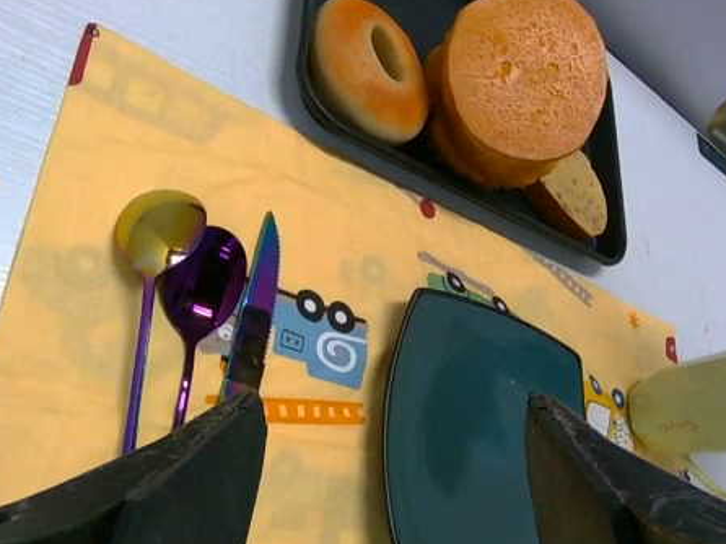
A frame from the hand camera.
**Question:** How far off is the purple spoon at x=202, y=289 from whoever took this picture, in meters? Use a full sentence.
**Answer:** The depth of the purple spoon at x=202, y=289 is 0.300 m.

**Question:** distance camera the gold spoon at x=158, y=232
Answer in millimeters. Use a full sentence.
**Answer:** The z-distance from the camera to the gold spoon at x=158, y=232 is 294 mm.

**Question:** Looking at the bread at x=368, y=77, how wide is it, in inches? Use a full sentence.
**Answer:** Side to side, the width of the bread at x=368, y=77 is about 3.5 in.

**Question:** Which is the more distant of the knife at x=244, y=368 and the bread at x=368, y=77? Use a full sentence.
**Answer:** Checking the knife at x=244, y=368 against the bread at x=368, y=77, the farther from the camera turns out to be the bread.

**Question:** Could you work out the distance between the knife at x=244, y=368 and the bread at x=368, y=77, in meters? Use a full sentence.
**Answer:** As the crow flies, the knife at x=244, y=368 to the bread at x=368, y=77 is 0.192 m.

